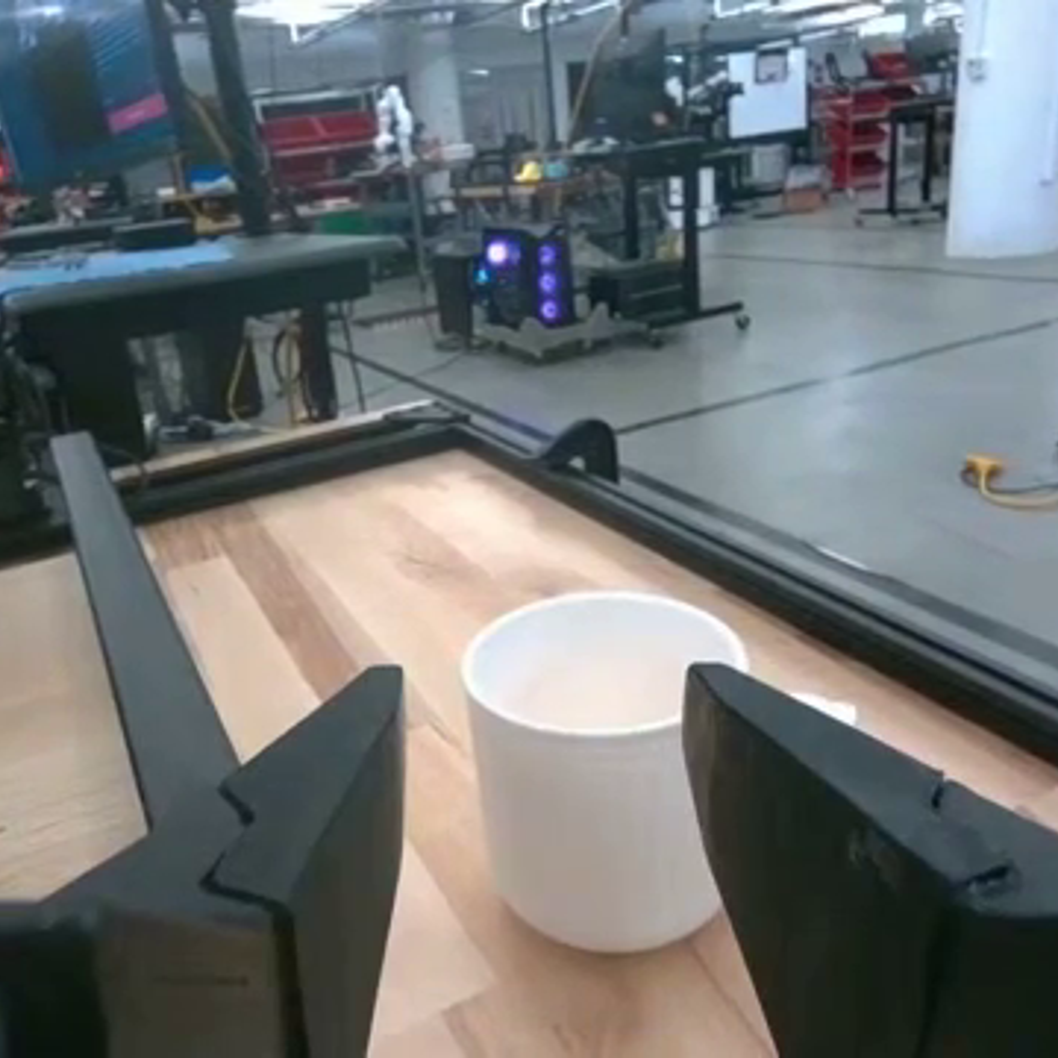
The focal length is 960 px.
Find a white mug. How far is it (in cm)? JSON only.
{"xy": [603, 768], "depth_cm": 26.9}
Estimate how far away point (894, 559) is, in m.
2.53
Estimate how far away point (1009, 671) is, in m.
0.40
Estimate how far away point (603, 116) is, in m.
4.82
